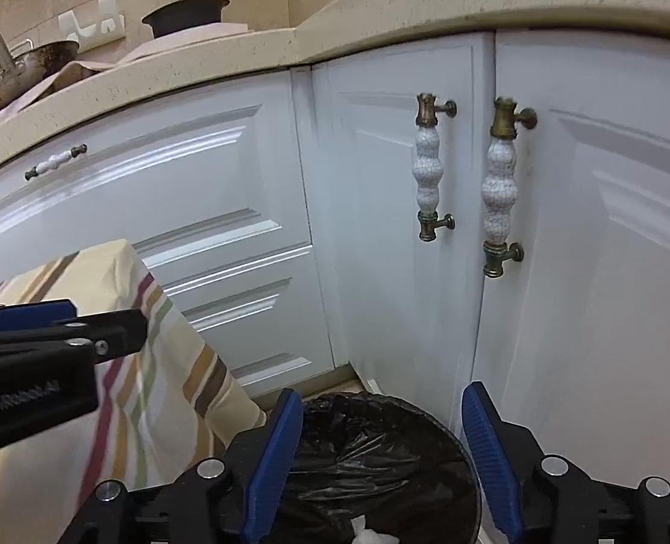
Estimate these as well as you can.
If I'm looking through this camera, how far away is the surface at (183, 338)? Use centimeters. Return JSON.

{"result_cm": 43.3}

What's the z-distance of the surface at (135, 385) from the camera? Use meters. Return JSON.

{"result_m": 0.262}

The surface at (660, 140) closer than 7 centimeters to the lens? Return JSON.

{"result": false}

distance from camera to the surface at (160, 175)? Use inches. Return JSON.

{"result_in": 20.3}

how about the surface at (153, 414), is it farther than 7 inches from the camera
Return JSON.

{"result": true}

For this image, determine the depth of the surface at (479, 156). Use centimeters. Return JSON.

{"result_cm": 23.5}

